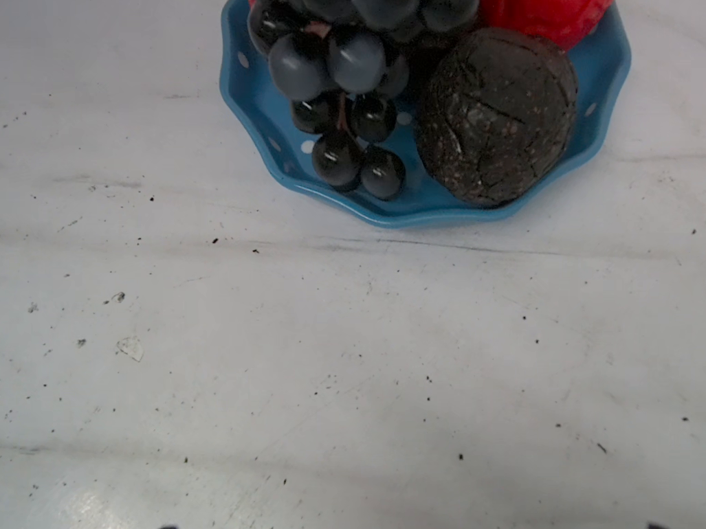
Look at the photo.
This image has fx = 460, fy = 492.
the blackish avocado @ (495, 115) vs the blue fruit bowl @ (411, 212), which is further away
the blue fruit bowl
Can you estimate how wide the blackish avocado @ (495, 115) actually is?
~58 mm
